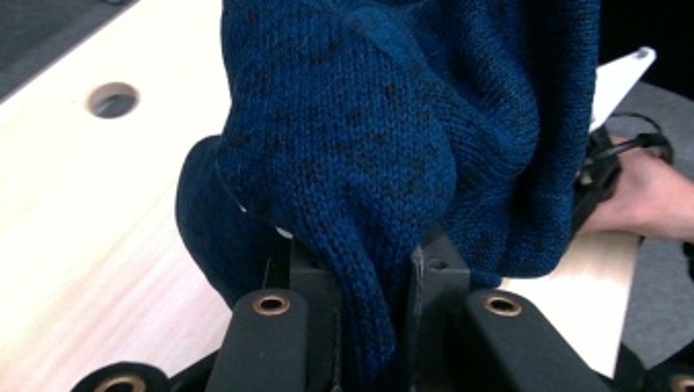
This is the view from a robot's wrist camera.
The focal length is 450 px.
Input: Looking at this photo, would you say pixel (323, 140) is nearer to the camera than pixel (524, 140)?
Options: No | Yes
Output: Yes
Input: Can you estimate how far pixel (323, 140) is from the knit at (399, 134)?
Output: 1.5 centimeters
Input: The knit at (399, 134) — depth?
Options: 4.7 centimeters | 9.0 centimeters
Output: 9.0 centimeters
